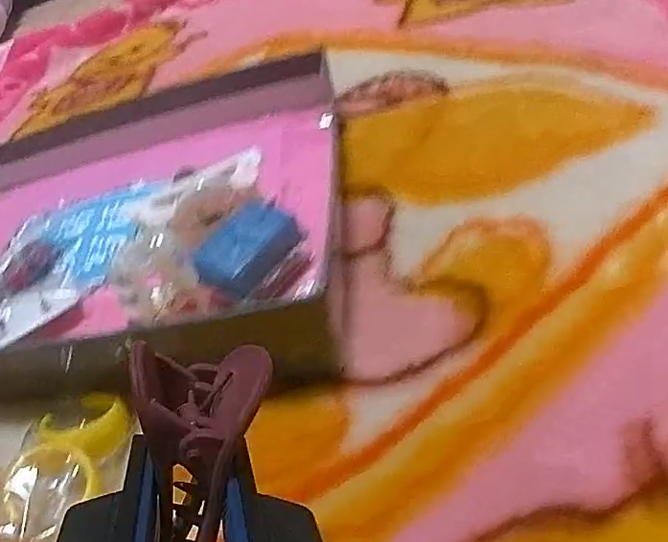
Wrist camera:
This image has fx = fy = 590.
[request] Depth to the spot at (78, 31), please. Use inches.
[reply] About 25.9 in
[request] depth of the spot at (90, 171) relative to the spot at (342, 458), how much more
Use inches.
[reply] About 8.1 in
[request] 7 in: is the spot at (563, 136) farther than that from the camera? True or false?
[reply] True
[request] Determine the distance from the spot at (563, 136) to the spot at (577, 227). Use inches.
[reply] About 2.9 in
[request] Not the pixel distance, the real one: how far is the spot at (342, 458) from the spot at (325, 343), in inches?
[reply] About 1.6 in
